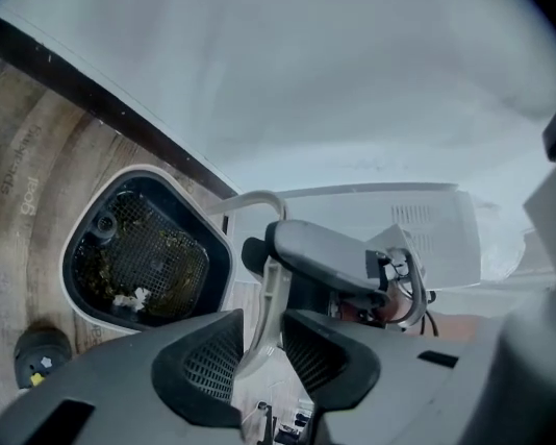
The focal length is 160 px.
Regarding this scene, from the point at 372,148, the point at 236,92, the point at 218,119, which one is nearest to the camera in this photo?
the point at 236,92

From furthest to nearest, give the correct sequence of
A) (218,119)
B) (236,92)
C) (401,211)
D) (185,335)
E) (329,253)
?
(401,211), (218,119), (236,92), (329,253), (185,335)

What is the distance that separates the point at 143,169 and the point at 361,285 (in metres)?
0.22

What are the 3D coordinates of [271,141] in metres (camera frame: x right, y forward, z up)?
(-0.011, 0.296, 0.161)

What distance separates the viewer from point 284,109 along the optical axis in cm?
23.0

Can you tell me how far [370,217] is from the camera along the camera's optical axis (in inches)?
15.93

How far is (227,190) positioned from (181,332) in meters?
0.44

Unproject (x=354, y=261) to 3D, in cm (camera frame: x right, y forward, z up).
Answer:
(4.8, 9.2, -2.3)

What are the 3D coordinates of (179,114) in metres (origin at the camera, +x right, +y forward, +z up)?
(-0.162, 0.213, 0.191)

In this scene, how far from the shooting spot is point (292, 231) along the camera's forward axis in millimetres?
87

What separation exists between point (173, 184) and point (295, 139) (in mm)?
234

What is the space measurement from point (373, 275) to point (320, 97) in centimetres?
24.9

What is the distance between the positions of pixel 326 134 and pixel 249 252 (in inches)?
10.96

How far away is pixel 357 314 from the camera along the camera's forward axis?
126 millimetres

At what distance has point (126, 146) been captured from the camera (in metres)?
0.21

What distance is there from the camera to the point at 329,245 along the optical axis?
90mm

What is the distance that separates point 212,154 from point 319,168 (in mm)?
250

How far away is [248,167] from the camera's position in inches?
14.62

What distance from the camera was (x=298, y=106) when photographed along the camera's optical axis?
224mm

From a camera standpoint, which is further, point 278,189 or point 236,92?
point 278,189

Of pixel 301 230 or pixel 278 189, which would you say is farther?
pixel 278 189

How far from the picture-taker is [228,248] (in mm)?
271

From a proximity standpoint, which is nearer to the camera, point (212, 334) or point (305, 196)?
point (212, 334)
